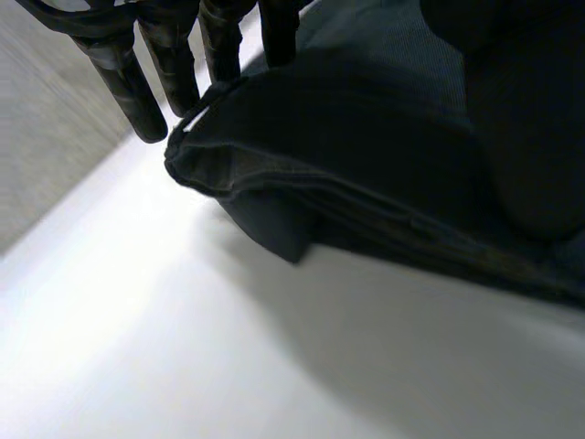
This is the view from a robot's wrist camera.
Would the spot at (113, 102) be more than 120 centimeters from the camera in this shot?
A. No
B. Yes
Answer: A. No
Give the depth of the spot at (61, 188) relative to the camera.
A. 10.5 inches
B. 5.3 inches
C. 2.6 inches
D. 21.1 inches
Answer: D. 21.1 inches
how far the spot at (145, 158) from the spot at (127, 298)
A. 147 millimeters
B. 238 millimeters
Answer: B. 238 millimeters
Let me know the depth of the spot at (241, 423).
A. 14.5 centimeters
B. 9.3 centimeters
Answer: A. 14.5 centimeters
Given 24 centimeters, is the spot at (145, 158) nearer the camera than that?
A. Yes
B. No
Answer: B. No
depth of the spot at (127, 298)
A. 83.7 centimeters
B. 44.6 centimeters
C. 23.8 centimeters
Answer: C. 23.8 centimeters
